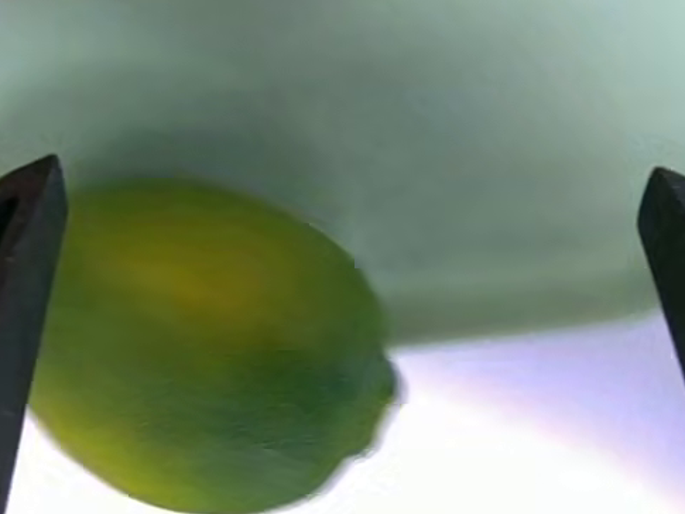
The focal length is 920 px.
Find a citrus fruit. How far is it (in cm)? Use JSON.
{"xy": [209, 339], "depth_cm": 16.0}
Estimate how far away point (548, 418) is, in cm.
24.6
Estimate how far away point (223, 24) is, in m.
0.181
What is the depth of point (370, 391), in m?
0.174
